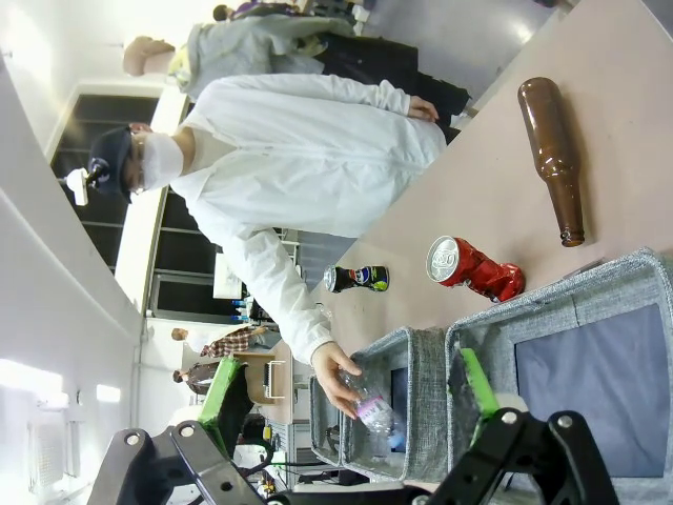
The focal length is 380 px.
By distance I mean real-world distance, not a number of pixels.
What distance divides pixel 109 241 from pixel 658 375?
20.765ft

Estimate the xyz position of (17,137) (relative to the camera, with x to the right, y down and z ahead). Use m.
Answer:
(-2.084, -0.807, 1.753)

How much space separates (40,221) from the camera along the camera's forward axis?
7.332ft

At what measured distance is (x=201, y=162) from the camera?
0.831m

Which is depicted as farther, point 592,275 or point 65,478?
point 65,478

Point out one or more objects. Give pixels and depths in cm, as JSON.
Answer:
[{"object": "black can", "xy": [358, 278], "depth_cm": 80.5}, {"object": "Can basket", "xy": [547, 317], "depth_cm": 37.2}]

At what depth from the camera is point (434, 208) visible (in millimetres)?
651

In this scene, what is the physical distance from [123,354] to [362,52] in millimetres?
4656

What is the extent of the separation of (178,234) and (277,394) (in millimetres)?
4689

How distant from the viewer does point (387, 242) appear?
832 millimetres

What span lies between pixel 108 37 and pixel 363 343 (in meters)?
5.349

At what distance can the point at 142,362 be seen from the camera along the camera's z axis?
506.3cm

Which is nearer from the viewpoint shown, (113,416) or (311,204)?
(311,204)

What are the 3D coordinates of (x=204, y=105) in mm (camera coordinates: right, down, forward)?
(-315, -368, 816)

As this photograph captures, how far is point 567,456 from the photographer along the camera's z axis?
0.245 feet

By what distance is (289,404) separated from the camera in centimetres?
220.8

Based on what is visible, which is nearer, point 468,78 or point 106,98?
point 468,78

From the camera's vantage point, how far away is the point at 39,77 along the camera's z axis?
3.189 meters
